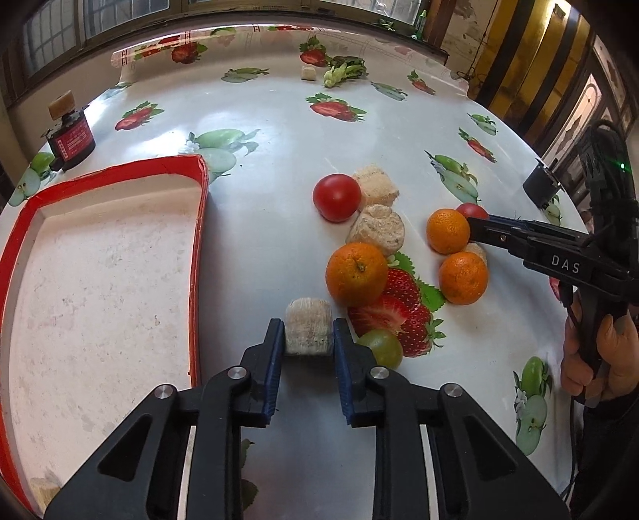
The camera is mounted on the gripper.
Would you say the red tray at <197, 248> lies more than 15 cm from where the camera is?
no
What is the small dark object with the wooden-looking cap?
It is a small bottle with a red label.
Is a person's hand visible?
Yes, a hand is visible at the right edge, holding a black device.
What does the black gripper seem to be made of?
It seems to be made of black plastic, with metal screws.
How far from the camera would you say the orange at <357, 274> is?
12 cm
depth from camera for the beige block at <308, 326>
11 cm
